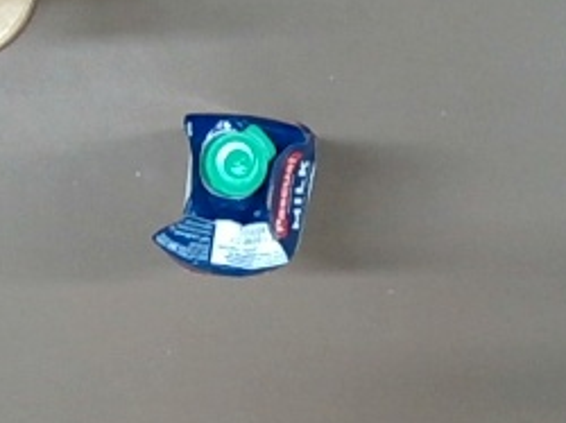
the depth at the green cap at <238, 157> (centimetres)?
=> 42.0 cm
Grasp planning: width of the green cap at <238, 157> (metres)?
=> 0.033 m
